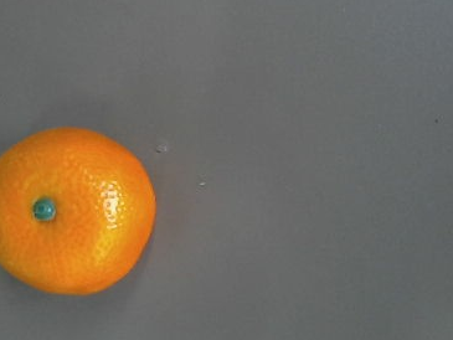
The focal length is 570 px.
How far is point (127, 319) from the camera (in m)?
0.28
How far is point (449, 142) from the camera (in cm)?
25.4
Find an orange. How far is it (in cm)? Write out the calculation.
Pixel: (68, 192)
Opposite edges: (69, 128), (69, 293)
Apparent size = 293 - 128 = 165 px
Actual size ≈ 6.9 cm
Distance = focal length × actual size / apparent size = 570 × 6.9 / 165 = 23.8 cm
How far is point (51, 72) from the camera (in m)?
0.29
